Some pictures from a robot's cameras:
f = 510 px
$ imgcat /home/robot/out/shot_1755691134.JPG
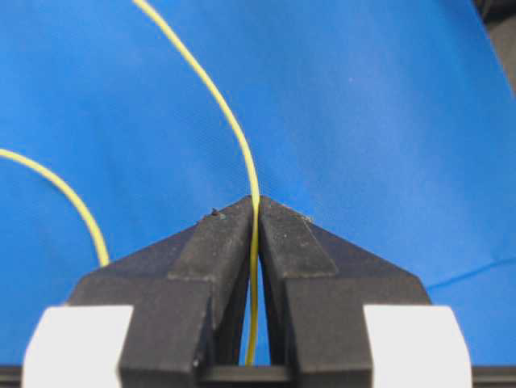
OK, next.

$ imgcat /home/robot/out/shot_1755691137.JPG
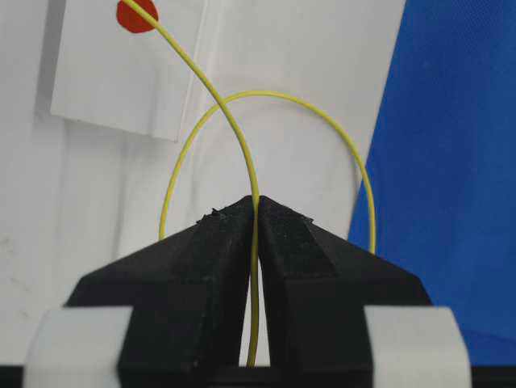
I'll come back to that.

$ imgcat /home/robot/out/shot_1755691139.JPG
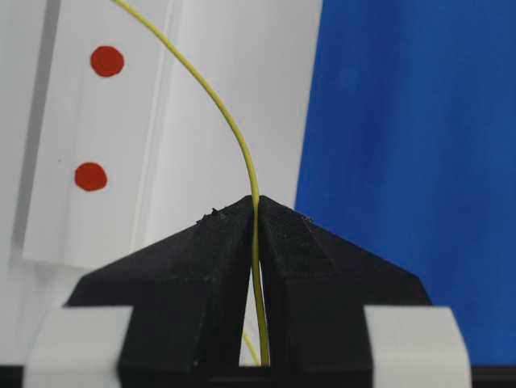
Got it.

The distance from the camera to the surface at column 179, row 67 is 11.1 inches.
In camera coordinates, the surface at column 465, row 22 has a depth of 12.1 inches.
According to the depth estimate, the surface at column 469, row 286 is 12.3 inches from the camera.
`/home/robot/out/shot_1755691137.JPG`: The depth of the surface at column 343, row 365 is 2.5 inches.
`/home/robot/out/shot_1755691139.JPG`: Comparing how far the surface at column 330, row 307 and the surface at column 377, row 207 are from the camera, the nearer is the surface at column 330, row 307.
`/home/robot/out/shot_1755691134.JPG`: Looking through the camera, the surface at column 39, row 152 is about 9.0 inches away.
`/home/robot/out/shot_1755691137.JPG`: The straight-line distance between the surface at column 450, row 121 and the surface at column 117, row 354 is 8.8 inches.
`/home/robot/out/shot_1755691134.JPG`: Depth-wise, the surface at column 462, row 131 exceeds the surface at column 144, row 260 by 6.5 inches.
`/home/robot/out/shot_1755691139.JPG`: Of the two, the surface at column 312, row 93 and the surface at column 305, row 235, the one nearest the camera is the surface at column 305, row 235.
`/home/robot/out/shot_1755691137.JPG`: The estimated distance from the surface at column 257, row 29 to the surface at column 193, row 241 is 6.0 inches.
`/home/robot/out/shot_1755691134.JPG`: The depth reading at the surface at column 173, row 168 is 9.3 inches.
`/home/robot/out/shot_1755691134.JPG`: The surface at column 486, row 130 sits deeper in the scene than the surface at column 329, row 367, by 7.5 inches.
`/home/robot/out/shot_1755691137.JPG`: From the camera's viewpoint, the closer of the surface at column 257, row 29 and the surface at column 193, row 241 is the surface at column 193, row 241.
